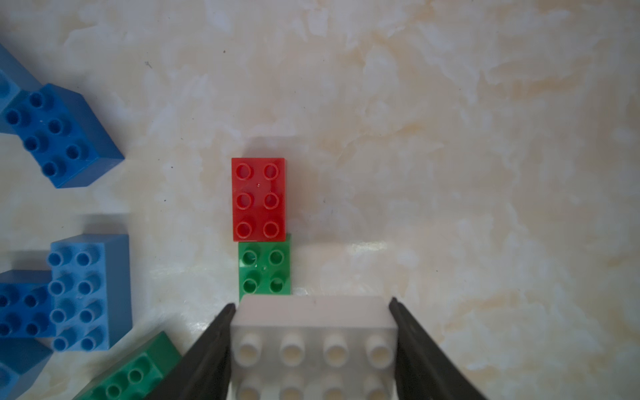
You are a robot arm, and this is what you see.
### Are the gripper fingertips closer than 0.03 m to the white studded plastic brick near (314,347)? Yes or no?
yes

